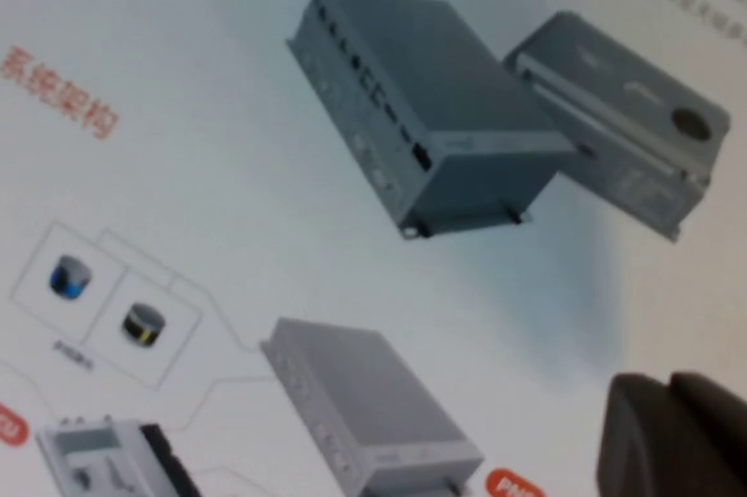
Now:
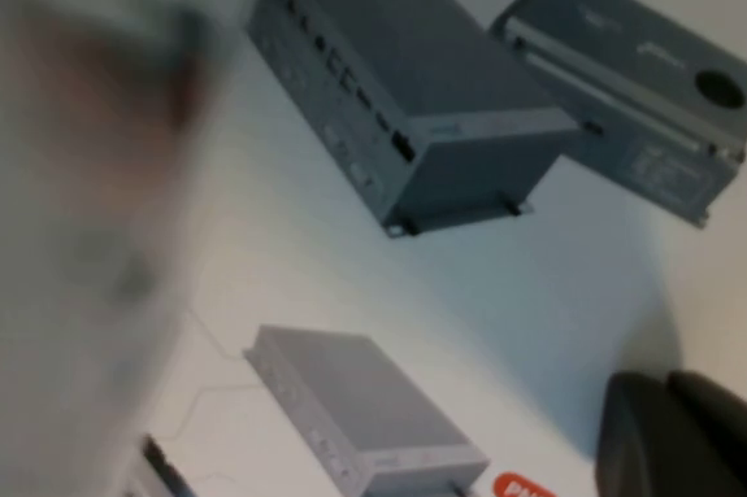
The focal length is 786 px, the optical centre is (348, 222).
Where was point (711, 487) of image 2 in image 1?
on the gripper
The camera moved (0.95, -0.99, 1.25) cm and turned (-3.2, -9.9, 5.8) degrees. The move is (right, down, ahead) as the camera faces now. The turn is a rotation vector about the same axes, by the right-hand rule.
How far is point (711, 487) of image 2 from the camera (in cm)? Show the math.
Same point in image 1: it moves with the camera, so can't triangulate
Estimated depth ≈ 8.4 cm
